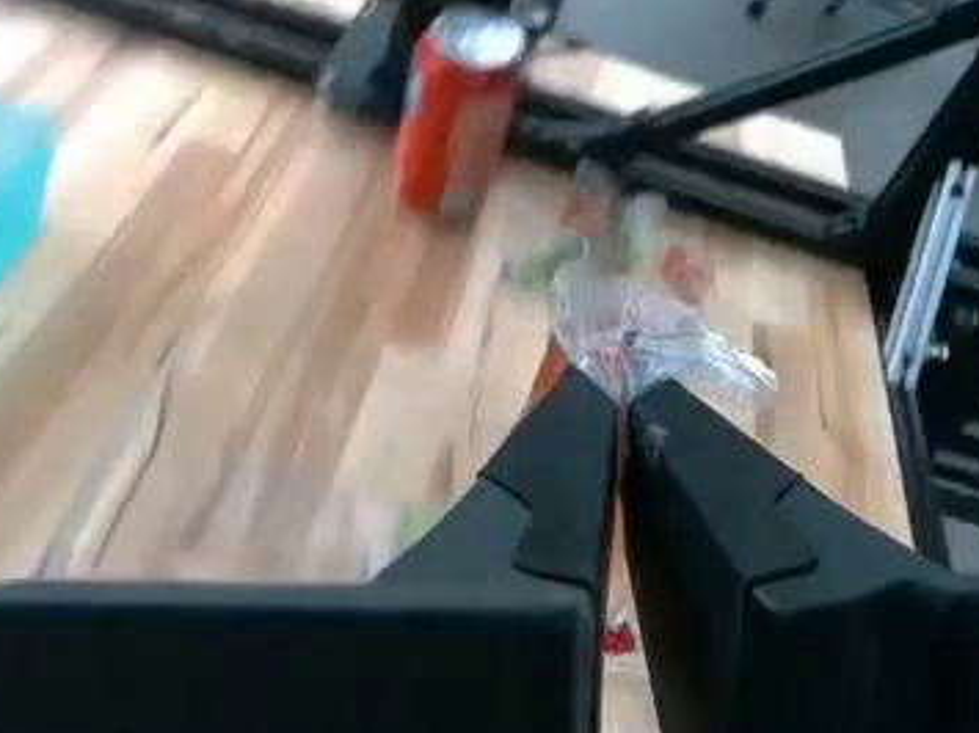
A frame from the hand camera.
Operator: Width of the red can near (x=472, y=42) greater than 30 millimetres?
Robot: yes
Operator: Determine the length of the red can near (x=472, y=42). Roughly is fine.
Robot: 131 millimetres
Operator: Depth reading at the red can near (x=472, y=42)? Roughly is fine.
Robot: 518 millimetres
